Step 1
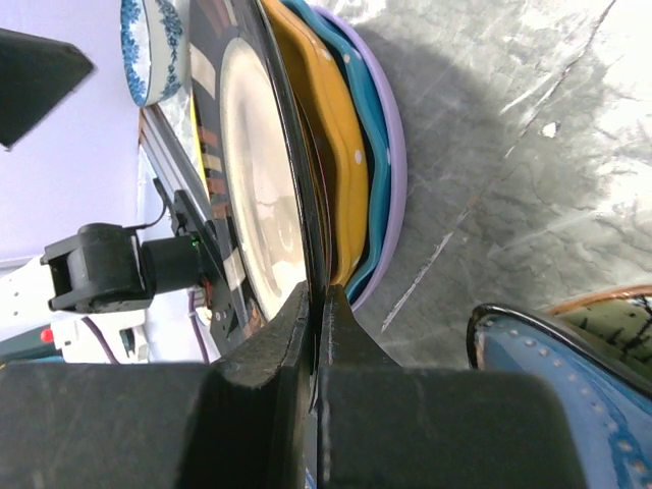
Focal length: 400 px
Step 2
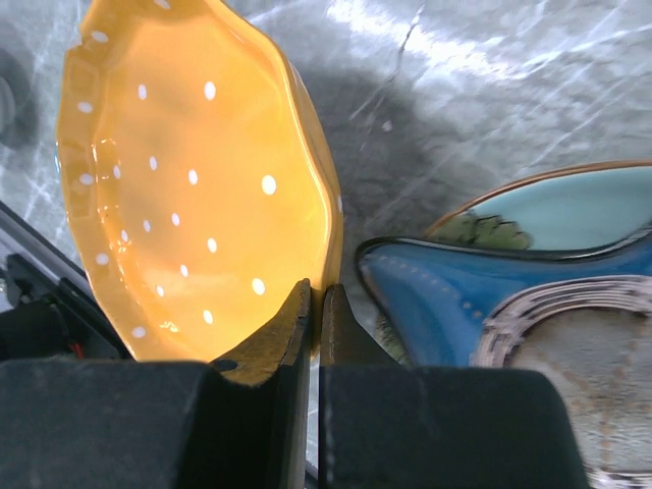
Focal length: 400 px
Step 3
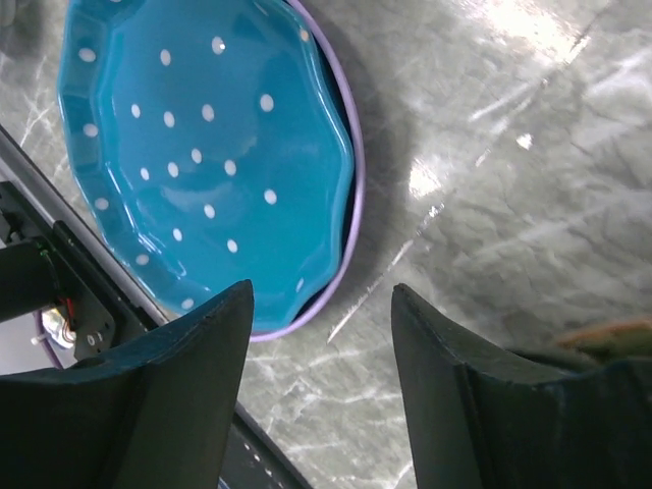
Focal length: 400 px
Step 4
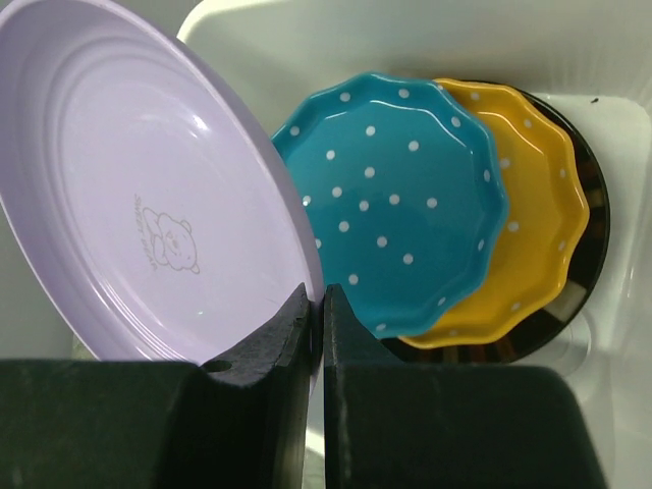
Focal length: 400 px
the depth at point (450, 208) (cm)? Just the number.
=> 28.1
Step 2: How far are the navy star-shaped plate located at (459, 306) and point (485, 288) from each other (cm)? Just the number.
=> 1.4
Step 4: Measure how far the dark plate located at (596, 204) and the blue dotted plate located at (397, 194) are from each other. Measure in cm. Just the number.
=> 13.0
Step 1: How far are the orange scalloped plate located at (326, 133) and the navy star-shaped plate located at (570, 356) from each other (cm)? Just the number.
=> 12.3
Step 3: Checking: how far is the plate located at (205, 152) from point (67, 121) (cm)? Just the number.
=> 9.8
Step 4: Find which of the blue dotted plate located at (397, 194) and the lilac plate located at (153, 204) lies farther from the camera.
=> blue dotted plate
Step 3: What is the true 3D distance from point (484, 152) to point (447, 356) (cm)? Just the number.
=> 11.2
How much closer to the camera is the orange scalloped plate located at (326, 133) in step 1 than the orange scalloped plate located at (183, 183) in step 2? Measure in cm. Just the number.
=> 3.0
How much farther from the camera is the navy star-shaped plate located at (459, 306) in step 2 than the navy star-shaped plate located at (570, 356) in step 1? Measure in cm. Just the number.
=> 7.7
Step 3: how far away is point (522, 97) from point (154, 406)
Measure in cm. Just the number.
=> 15.8
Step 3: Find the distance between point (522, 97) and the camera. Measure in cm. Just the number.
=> 15.3
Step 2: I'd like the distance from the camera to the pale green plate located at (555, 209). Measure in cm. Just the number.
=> 15.0
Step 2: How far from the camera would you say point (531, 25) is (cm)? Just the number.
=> 18.1
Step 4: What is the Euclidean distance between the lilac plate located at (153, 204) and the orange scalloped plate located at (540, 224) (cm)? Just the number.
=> 23.8
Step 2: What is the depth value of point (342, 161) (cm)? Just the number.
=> 24.1
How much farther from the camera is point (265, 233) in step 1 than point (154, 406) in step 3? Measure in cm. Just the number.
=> 17.5
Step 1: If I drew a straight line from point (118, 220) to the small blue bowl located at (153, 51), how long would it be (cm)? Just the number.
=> 46.5
